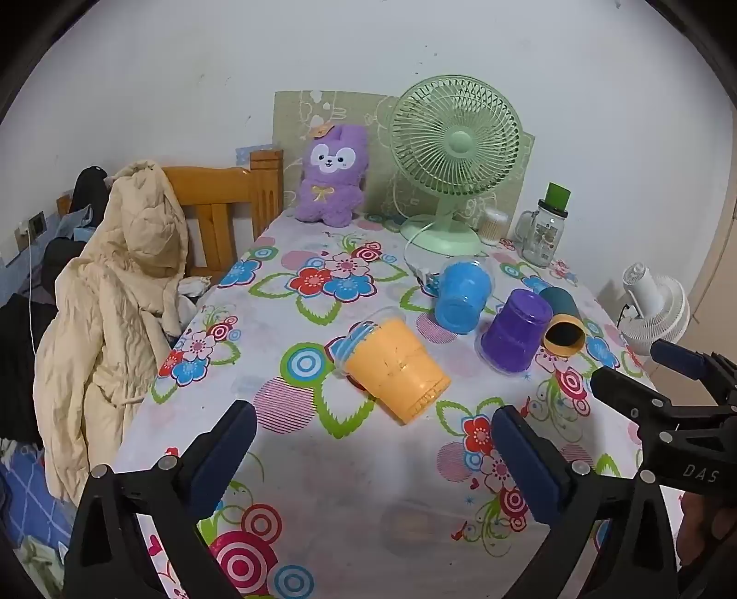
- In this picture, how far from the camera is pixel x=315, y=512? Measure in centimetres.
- I'd estimate 16.7 centimetres.
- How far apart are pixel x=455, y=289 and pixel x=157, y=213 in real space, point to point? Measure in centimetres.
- I'd say 62.9 centimetres.
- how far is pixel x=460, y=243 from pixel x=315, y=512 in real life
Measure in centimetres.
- My estimate is 49.8 centimetres.
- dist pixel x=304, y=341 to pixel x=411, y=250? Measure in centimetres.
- The distance is about 29.2 centimetres.
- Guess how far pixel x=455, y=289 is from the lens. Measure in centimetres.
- The camera is 31.4 centimetres from pixel x=455, y=289.
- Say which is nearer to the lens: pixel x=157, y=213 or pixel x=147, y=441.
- It looks like pixel x=147, y=441 is nearer.
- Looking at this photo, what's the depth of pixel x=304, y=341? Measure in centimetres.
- 29.9 centimetres from the camera.
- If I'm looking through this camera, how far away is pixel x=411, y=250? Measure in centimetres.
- 50.3 centimetres.
